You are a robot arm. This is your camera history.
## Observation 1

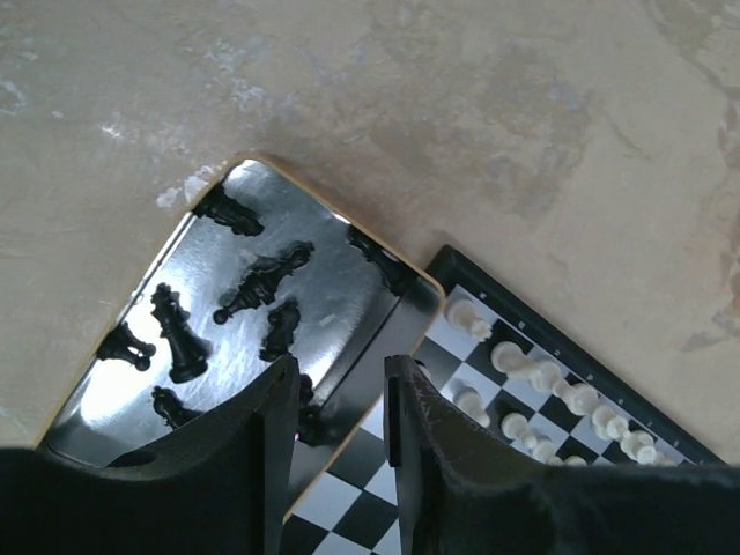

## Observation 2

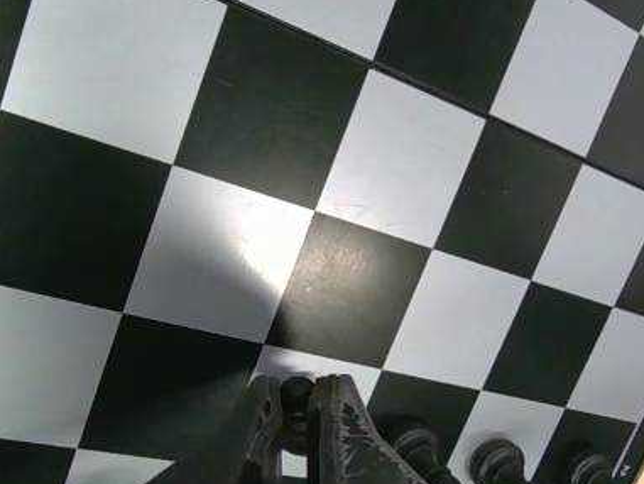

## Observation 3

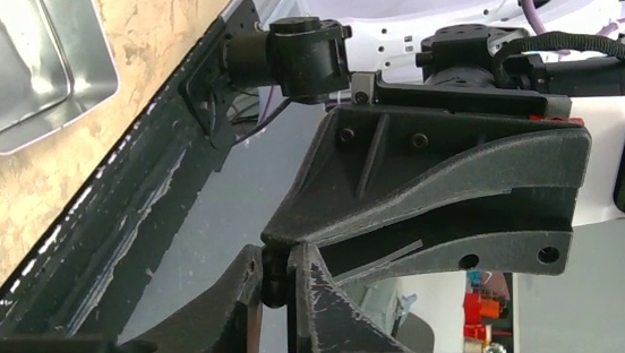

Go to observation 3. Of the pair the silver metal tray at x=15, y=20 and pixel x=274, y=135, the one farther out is pixel x=274, y=135.
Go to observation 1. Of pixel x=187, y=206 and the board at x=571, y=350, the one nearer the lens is pixel x=187, y=206.
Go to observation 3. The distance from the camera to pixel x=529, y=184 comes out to 18 cm.
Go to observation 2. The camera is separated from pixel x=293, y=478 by 10 cm.
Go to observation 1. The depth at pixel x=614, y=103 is 28 cm.
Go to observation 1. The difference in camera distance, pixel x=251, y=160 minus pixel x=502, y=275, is -5 cm.
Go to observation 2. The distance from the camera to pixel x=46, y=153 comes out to 13 cm.
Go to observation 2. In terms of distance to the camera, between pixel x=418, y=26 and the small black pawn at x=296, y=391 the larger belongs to pixel x=418, y=26.
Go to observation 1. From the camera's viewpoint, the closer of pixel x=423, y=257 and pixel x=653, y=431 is pixel x=423, y=257.
